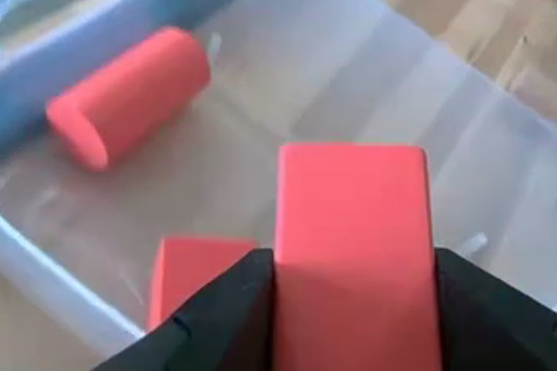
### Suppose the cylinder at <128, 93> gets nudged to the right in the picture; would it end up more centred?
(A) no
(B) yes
B

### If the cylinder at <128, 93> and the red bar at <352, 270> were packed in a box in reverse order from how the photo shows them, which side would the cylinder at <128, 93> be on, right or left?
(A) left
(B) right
B

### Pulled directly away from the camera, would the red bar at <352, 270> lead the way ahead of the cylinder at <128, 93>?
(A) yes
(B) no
B

